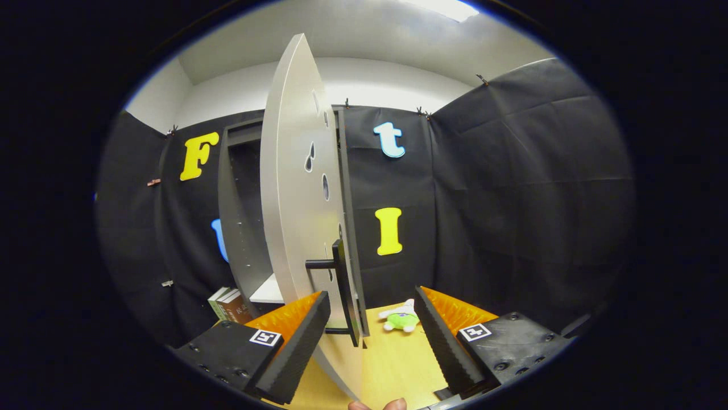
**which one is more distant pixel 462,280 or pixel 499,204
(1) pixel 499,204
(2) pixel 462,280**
2

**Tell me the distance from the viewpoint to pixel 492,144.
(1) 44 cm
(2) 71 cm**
2

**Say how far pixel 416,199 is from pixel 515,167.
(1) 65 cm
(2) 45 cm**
1

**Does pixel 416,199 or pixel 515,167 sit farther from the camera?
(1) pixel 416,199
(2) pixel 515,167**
1

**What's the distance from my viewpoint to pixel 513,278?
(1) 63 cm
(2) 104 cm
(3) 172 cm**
1

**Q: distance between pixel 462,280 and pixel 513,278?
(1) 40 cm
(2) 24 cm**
1

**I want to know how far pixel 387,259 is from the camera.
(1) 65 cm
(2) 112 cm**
2

